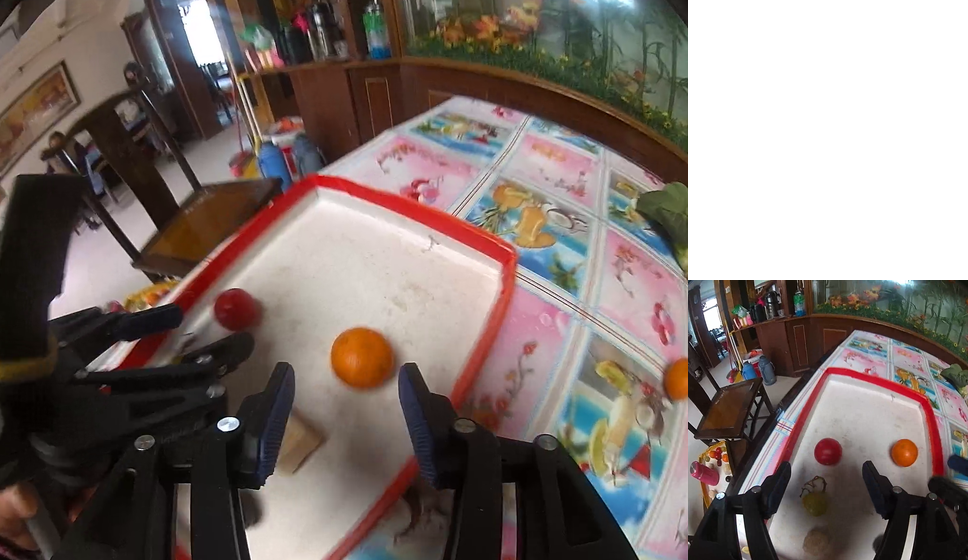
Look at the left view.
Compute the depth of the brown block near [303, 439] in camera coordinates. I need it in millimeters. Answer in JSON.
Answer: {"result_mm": 141}
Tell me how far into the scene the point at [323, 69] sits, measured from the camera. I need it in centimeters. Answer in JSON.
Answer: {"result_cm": 110}
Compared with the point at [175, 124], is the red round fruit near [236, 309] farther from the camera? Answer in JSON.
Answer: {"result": false}
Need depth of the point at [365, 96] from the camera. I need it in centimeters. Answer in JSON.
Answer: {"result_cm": 116}
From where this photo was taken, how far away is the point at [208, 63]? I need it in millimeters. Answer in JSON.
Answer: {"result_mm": 2607}
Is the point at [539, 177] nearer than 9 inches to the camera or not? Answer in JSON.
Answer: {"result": false}
